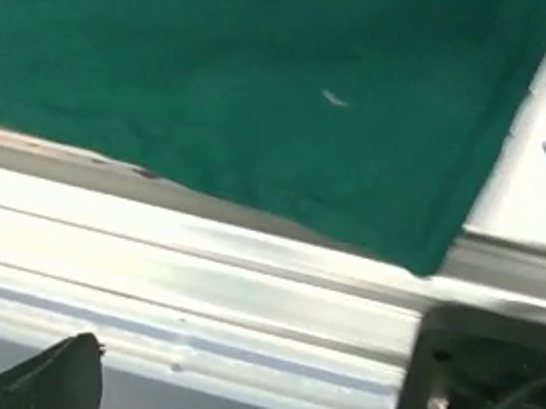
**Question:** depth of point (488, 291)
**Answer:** About 244 millimeters.

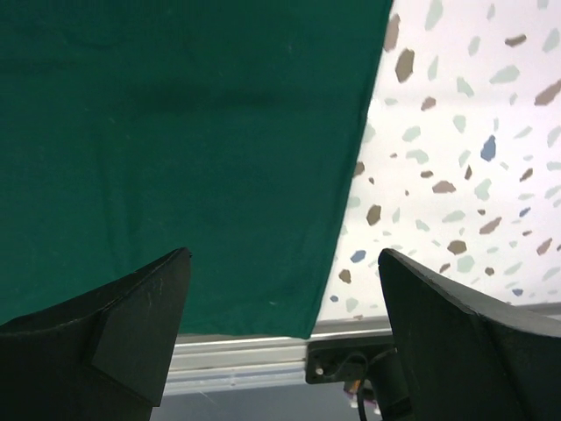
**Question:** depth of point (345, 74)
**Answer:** About 223 millimeters.

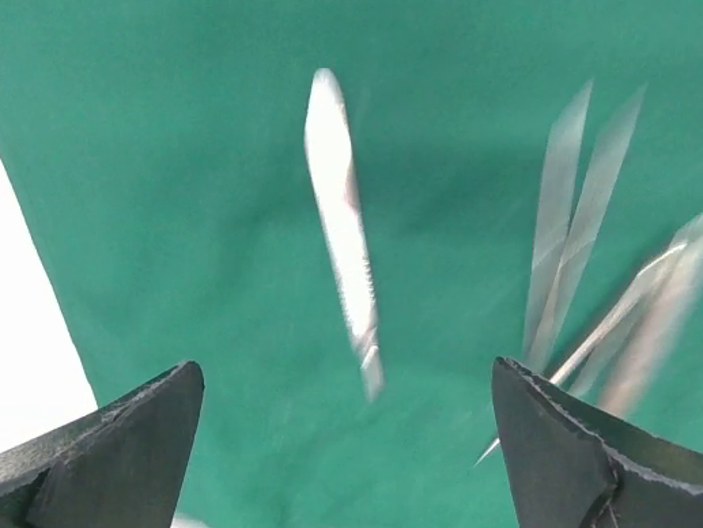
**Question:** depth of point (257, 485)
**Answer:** About 311 millimeters.

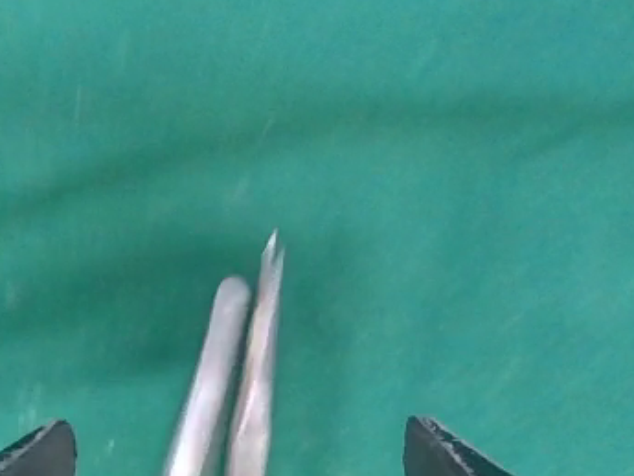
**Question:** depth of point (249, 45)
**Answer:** About 180 millimeters.

